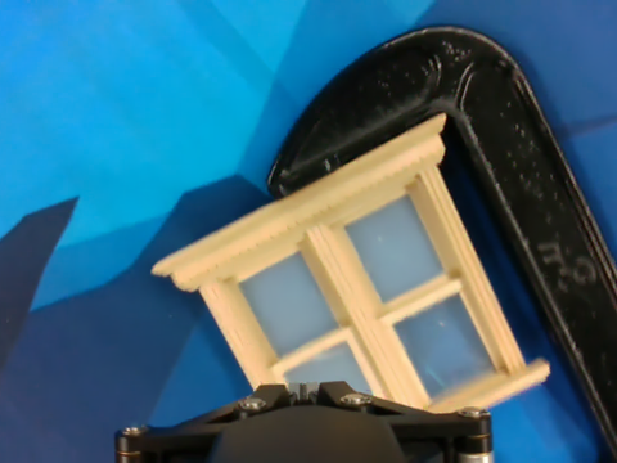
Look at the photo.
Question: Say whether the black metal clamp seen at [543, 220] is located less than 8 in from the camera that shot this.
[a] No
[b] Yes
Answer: a

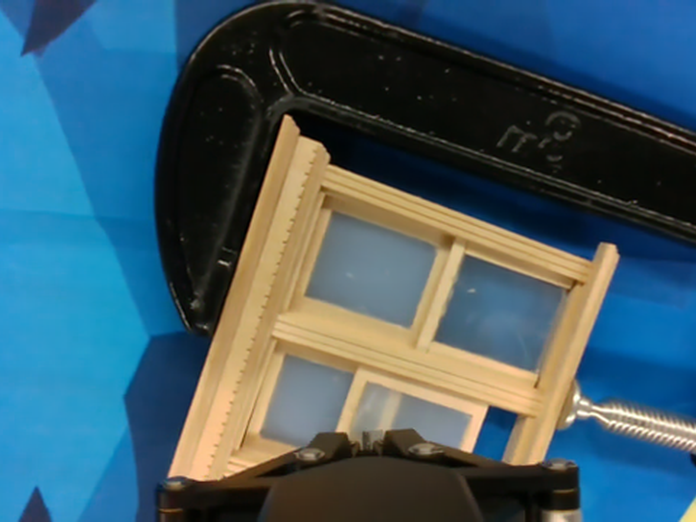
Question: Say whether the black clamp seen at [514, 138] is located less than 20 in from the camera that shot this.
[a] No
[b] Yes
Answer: b

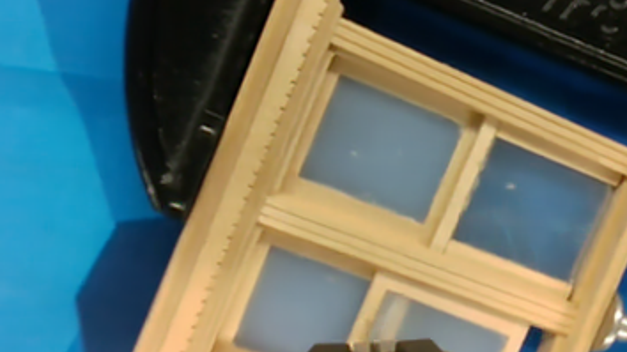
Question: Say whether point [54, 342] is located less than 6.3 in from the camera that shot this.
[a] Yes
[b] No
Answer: b

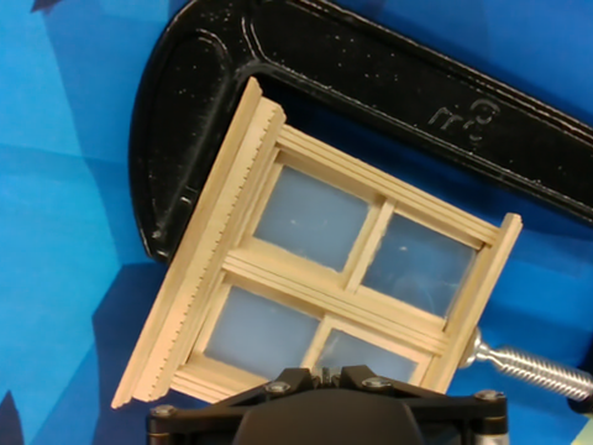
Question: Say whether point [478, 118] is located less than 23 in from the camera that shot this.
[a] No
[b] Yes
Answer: b

